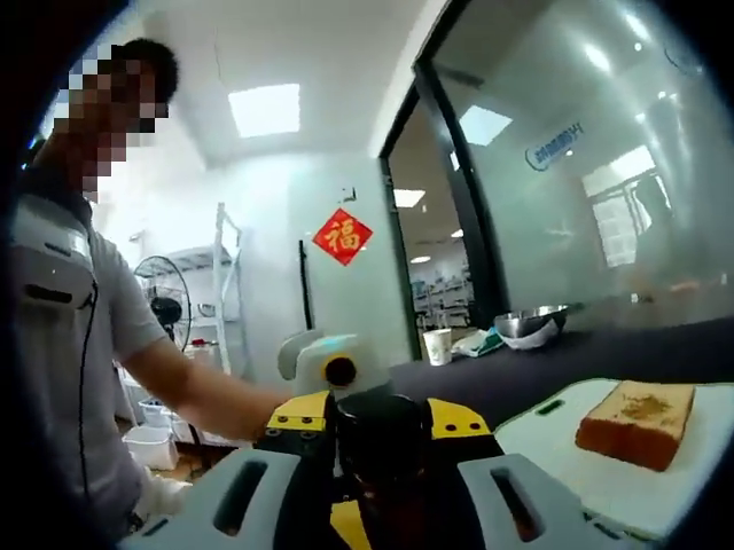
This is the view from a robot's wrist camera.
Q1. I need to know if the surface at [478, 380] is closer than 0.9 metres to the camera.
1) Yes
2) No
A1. 1

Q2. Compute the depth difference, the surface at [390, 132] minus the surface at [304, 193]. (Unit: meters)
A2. -0.2 metres

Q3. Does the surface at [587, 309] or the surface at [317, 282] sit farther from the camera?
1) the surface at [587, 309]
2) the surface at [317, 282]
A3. 2

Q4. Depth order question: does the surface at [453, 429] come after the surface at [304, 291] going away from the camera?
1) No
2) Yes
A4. 1

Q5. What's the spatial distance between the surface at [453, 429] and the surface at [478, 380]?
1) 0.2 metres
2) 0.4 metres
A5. 2

